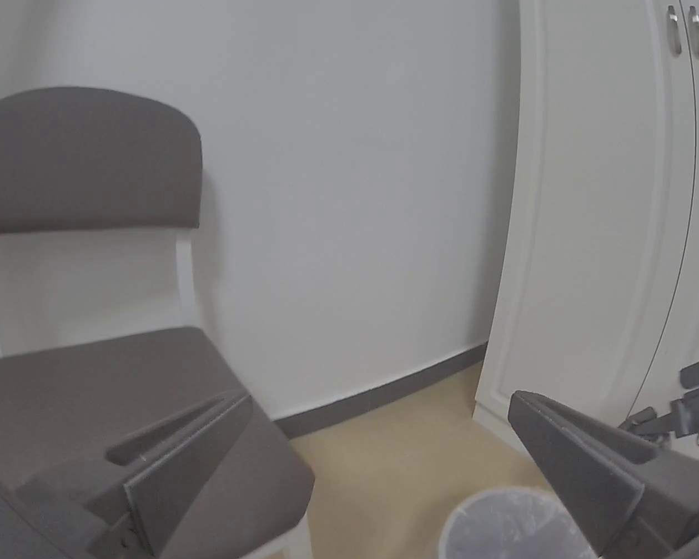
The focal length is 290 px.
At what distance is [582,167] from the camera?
1.489 ft

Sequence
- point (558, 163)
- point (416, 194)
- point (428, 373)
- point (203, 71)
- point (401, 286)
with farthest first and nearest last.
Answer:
point (428, 373) → point (401, 286) → point (416, 194) → point (558, 163) → point (203, 71)

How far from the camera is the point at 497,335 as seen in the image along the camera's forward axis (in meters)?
0.704

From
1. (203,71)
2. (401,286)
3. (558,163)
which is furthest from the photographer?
(401,286)

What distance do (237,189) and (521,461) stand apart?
979mm

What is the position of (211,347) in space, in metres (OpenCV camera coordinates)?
(-0.199, 0.099, 0.393)

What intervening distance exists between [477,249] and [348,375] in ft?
1.970

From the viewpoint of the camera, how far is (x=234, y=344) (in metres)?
0.612

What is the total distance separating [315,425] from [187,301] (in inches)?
20.65

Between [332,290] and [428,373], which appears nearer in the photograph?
[332,290]

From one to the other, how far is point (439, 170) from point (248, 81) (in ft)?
1.786

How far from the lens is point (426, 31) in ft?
1.971

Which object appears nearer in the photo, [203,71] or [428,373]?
[203,71]

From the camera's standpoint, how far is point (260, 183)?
0.546 meters

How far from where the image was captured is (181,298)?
451mm

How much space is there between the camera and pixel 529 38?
47.2 centimetres

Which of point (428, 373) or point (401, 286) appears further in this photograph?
point (428, 373)

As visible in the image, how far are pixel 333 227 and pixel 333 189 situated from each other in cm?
8.5

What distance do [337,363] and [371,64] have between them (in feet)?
2.504

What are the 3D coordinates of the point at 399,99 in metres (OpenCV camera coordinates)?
(0.119, -0.450, 0.631)

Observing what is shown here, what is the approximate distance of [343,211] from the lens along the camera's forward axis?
0.650 m

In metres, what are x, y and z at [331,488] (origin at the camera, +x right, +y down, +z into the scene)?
(-0.053, 0.502, 0.612)

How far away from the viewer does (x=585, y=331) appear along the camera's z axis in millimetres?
494
